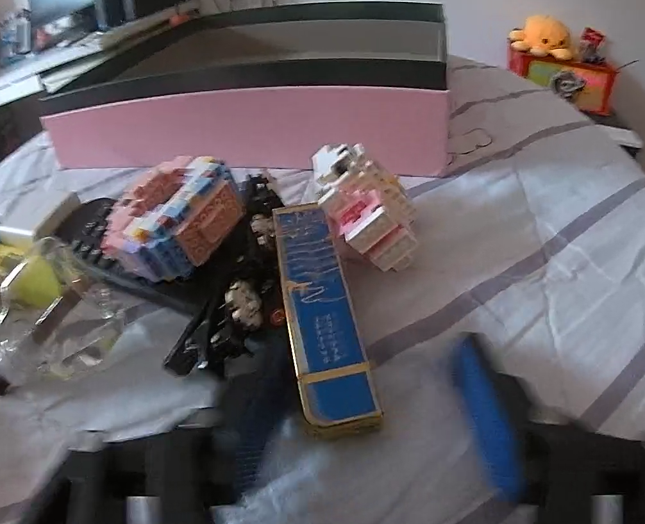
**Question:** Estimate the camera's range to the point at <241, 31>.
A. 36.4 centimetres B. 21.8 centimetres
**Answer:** A

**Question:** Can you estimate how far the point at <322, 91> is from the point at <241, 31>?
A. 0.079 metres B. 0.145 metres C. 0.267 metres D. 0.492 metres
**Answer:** C

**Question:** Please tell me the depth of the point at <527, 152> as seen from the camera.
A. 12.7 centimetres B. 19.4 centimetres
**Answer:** B

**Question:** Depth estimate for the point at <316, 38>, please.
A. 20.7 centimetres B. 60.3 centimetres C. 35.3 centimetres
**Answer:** C

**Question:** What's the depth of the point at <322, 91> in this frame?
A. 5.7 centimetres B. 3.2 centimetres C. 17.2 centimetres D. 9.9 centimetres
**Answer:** C

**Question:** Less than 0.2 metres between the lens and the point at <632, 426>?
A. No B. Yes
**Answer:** B

